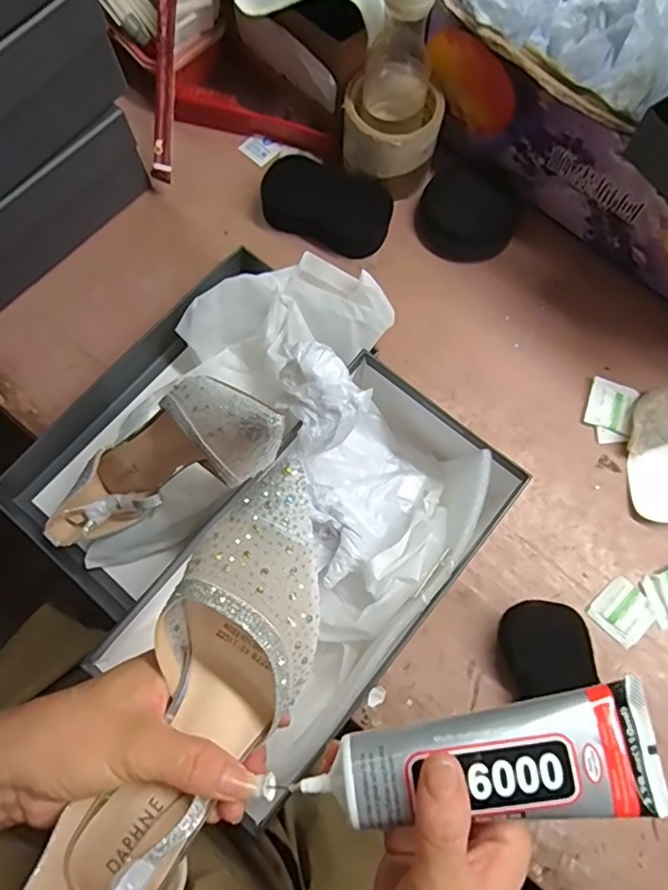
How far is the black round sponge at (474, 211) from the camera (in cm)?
57.0
